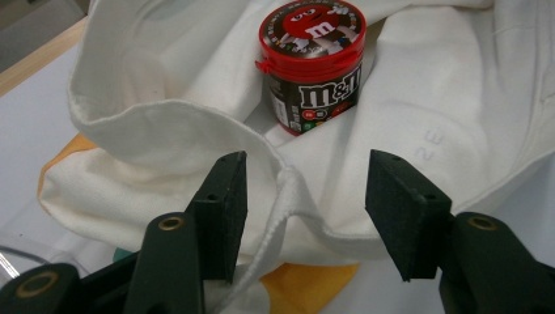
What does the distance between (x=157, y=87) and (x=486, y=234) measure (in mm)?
191

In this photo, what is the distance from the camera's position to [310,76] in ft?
0.527

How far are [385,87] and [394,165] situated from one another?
10.2cm

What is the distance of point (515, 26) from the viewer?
210mm

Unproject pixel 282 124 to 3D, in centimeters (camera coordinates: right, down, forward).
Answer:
(0.3, -2.4, 21.2)

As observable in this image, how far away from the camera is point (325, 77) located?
16.2 cm

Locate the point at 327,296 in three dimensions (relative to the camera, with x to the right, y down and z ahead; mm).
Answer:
(26, 73, 147)

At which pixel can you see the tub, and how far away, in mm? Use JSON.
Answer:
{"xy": [313, 64], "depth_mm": 154}

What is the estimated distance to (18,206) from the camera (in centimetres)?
21.8

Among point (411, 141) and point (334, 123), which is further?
point (334, 123)

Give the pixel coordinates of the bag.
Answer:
[288, 190]

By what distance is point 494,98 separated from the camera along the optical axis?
18.7 centimetres

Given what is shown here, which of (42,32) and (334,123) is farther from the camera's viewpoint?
(42,32)

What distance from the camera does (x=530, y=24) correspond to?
20.8 cm

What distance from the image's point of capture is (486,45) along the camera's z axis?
21.2 cm

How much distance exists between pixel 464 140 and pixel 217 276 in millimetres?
156

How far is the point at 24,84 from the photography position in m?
0.308

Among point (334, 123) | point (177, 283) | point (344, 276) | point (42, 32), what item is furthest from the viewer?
point (42, 32)

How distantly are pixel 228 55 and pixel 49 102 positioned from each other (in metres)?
0.214
